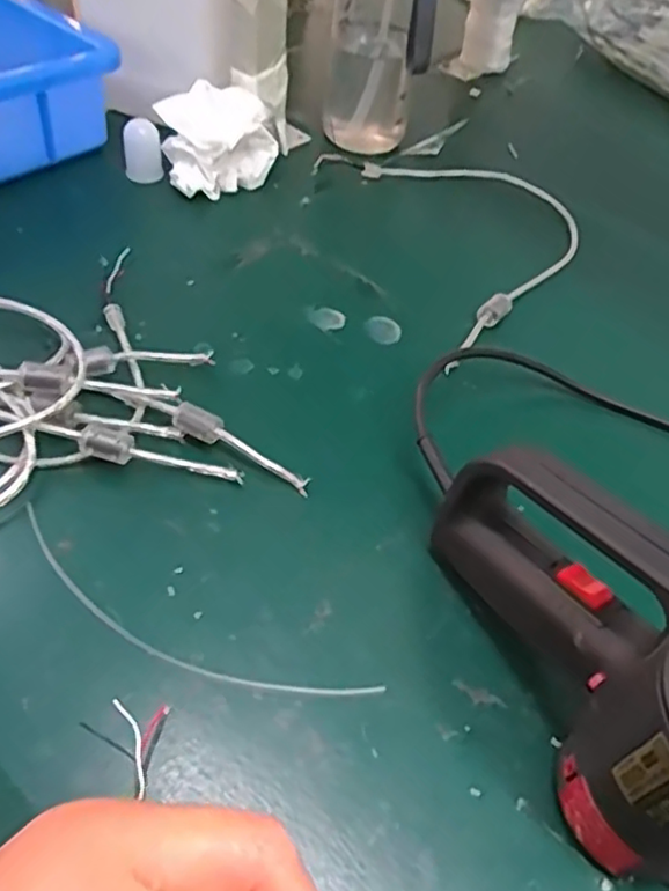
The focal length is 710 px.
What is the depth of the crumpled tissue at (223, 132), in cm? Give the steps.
Endpoints: (200, 79), (232, 193)
Real span: about 9.4 cm
Span in the image = sqrt((232 - 200)^2 + (193 - 79)^2) = 118 px
Depth = focal length * real span / span in the image = 710 * 9.4 / 118 = 56.6 cm
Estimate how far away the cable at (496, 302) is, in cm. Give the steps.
Endpoints: (320, 155), (476, 341)
Real span: about 19.0 cm
Span in the image = sqrt((476 - 320)^2 + (341 - 155)^2) = 243 px
Depth = focal length * real span / span in the image = 710 * 19.0 / 243 = 55.5 cm
